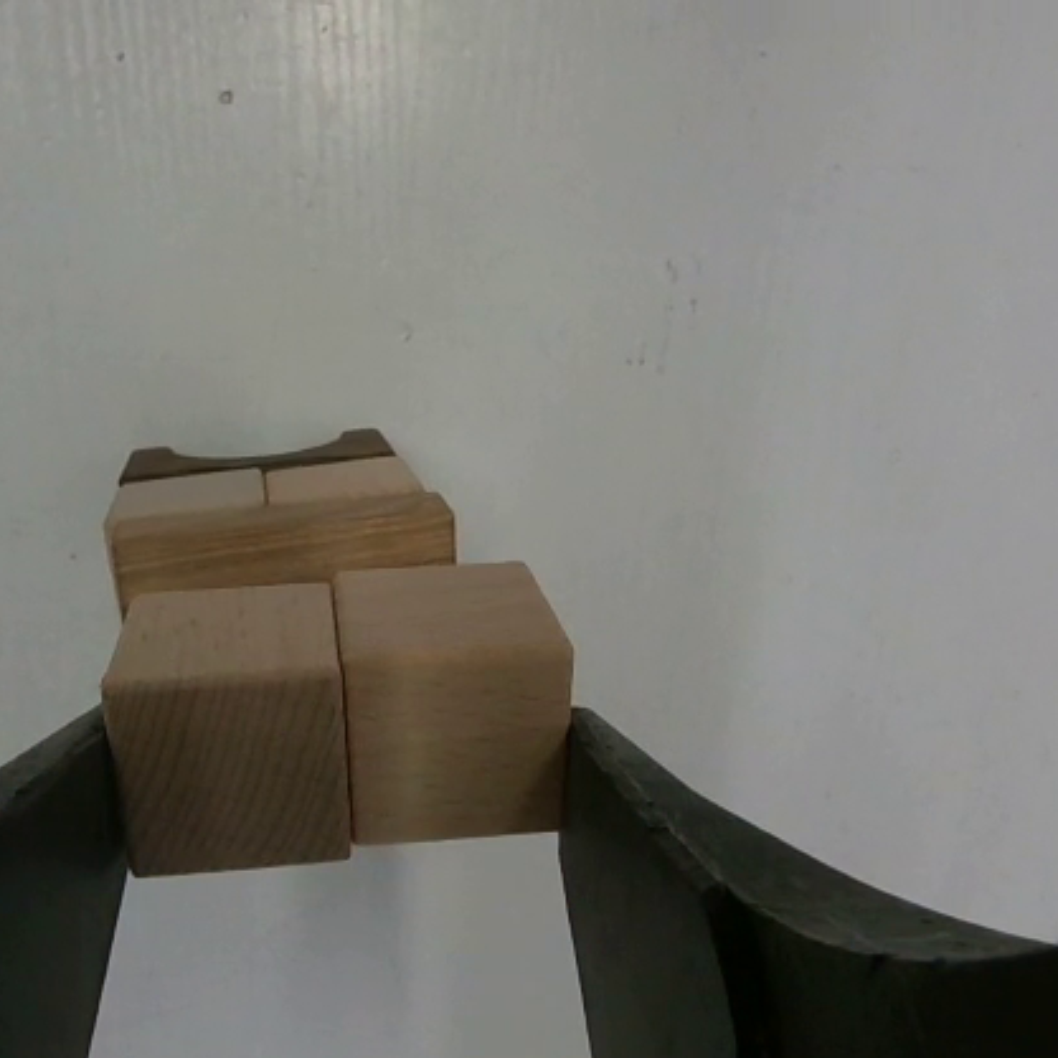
Determine whether the tan cube located at [455, 653] is narrower than 1.7 cm.
a. Yes
b. No
-> b.
The tan cube located at [455, 653] is how far from the camera?
a. 12.7 cm
b. 116.5 cm
c. 26.6 cm
d. 55.6 cm
-> a.
